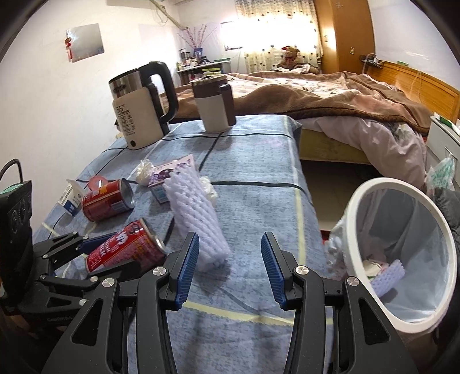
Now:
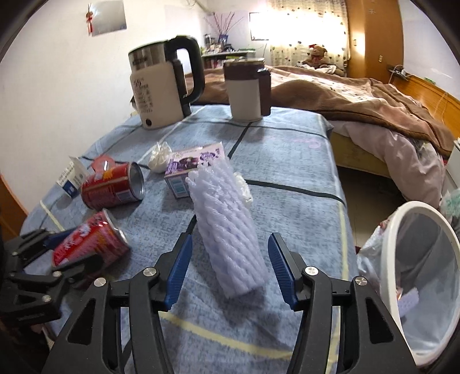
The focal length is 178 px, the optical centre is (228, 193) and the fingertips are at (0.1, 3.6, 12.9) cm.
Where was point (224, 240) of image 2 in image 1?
[191, 224]
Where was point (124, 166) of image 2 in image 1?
[116, 182]
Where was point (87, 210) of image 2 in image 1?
[88, 223]
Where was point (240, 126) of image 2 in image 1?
[212, 137]
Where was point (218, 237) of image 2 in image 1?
[187, 222]
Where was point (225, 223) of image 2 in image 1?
[191, 211]
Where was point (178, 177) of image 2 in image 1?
[159, 185]
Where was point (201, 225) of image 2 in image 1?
[176, 217]
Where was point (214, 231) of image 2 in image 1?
[184, 219]
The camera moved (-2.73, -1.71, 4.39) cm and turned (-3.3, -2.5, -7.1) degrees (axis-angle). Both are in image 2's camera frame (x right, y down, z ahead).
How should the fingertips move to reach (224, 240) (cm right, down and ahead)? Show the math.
Match in image 1: (191, 224)
Lens distortion: small
With the camera's turn undone = (191, 224) rotated by (3.3, 2.5, 7.1) degrees = (196, 209)
Parallax in y = 209 − 240 = -31 px
Pixels from centre = 209 − 193 = 16 px
Depth = (focal length × move down − pixels from centre × move ahead) ÷ parallax = (178 × (-1.71) − 16 × 4.39) ÷ (-31) = (-304.38 − 70.24) ÷ (-31) = -374.62 ÷ (-31) = 12.1 cm
Right of the camera = (x − centre x) × depth ÷ focal length = (224 − 228) × 12.1 ÷ 178 = -0.3 cm
Down from the camera = (y − centre y) × depth ÷ focal length = (240 − 193) × 12.1 ÷ 178 = 3.2 cm
Offset = (right, down, depth) − fingertips = (-0.3, 3.2, 12.1) − (0.1, 3.6, 12.9) = (-0.4, -0.4, -0.8) cm
Between the fingers? yes
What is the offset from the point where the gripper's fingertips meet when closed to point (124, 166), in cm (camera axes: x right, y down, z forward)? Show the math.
Match in image 1: (116, 182)
Lens distortion: too large to triangulate
Depth ≈ 18.8 cm
Right of the camera ≈ -12.7 cm
Down from the camera ≈ -3.3 cm
Offset = (right, down, depth) − fingertips = (-12.7, -3.3, 18.8) − (0.1, 3.6, 12.9) = (-12.8, -6.9, 5.9) cm
Between the fingers? no
